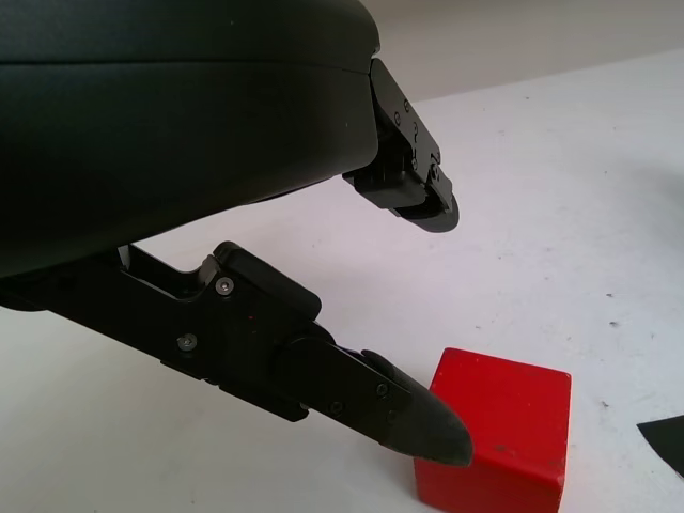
Operator: Is the distance from the camera to the surface at (308, 281) smaller than the distance from the camera to the surface at (593, 93)? True or false?
Robot: True.
Operator: Judging from the image, how far is the surface at (247, 480) from the surface at (308, 281)? Tell me briefly.
Robot: About 138 mm.
Operator: Between the surface at (657, 490) and the surface at (333, 264), which is further from where the shot was taken? Tell me briefly.
Robot: The surface at (333, 264), I'd say.
Operator: How much distance separates the camera from the surface at (423, 309)? Tell me briefly.
Robot: 255 mm, roughly.
Operator: Distance of the surface at (247, 480) from the lens? Answer in a sentence.
Robot: That's 190 mm.
